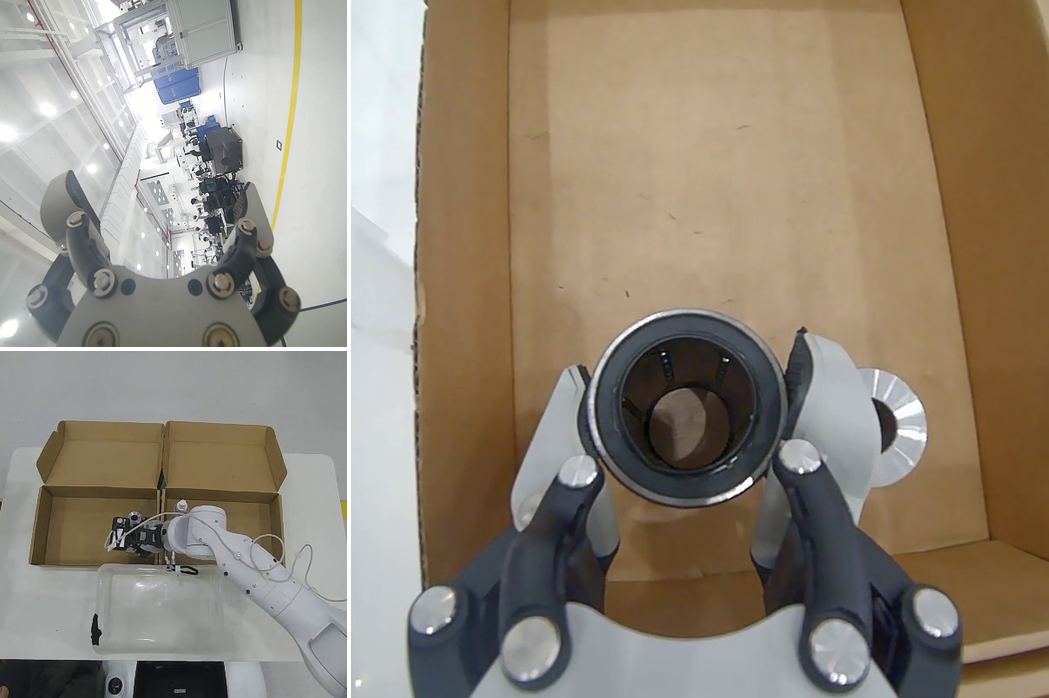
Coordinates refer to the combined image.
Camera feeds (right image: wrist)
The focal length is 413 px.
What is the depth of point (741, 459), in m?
0.104
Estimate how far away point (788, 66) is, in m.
0.195
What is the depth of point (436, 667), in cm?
6.0
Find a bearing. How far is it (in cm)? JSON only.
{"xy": [690, 333], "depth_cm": 11.1}
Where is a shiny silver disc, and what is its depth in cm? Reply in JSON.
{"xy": [899, 434], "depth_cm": 12.7}
